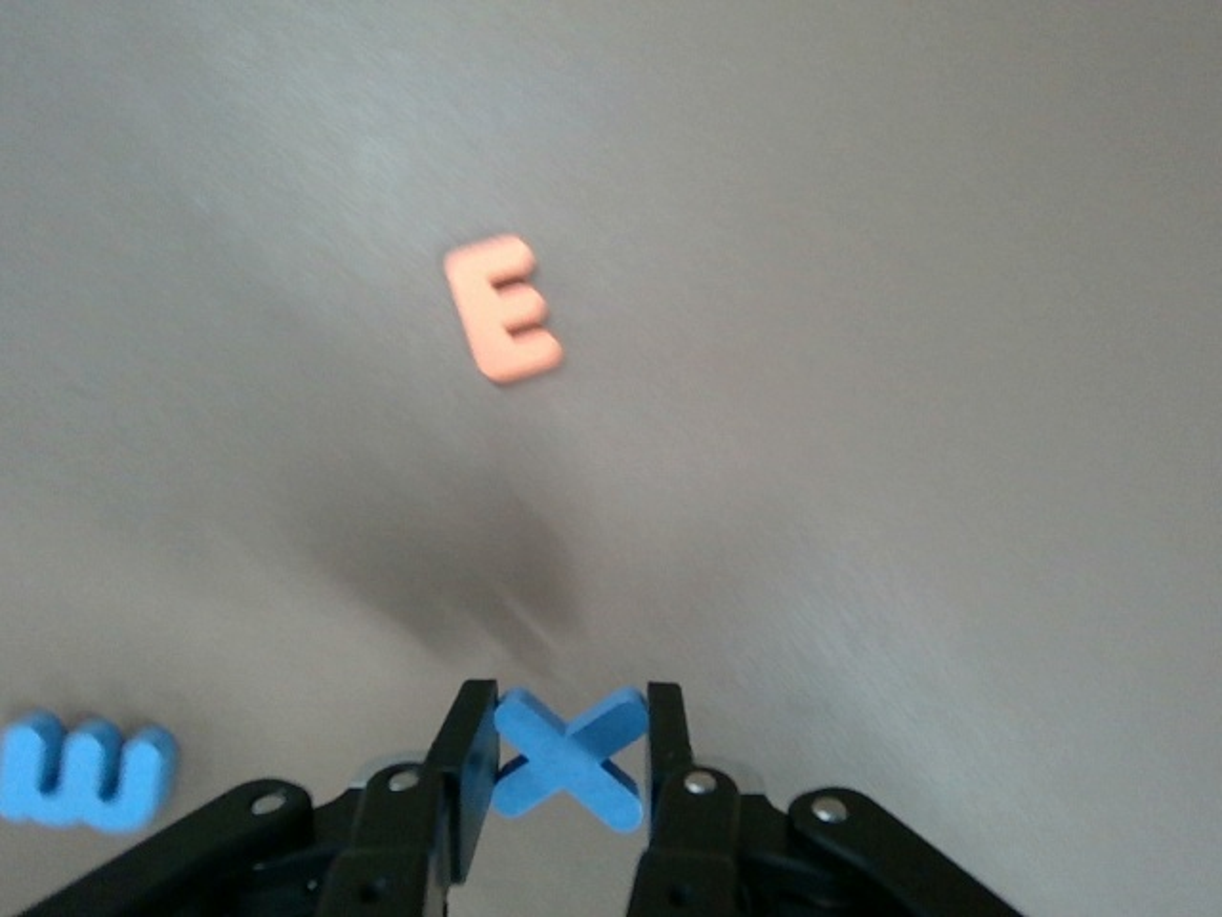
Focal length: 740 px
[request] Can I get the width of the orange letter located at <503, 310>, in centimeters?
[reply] 2.0 cm
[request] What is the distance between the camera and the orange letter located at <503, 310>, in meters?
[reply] 0.181 m
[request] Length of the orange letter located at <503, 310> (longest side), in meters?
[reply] 0.035 m
